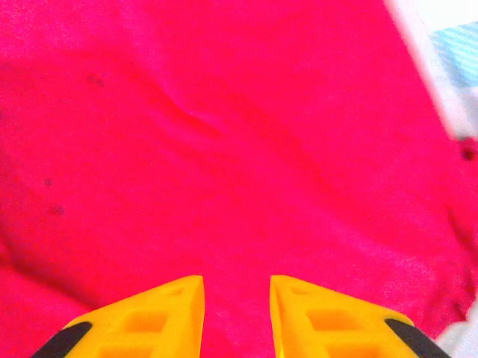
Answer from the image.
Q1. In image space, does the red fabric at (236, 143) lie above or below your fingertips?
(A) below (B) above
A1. (B)

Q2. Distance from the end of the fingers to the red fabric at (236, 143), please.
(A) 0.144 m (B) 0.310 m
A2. (A)

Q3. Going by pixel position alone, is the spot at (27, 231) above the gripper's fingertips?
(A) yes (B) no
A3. (A)

